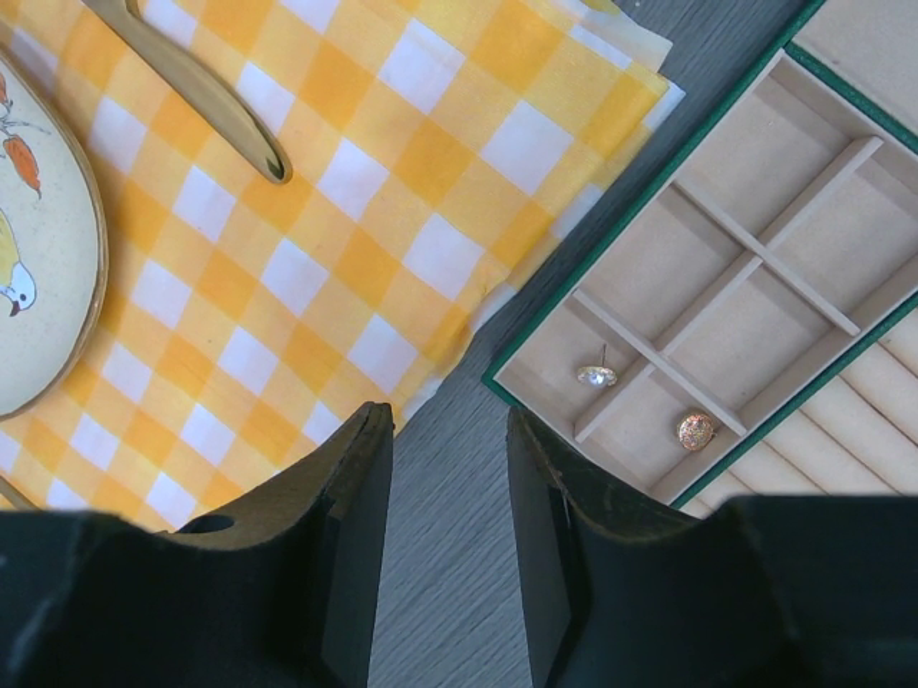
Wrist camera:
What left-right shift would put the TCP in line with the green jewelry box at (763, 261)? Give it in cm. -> right: 10.7 centimetres
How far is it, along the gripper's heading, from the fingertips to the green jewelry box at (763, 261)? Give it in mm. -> about 62 millimetres
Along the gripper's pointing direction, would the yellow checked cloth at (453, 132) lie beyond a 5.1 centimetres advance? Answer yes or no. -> yes
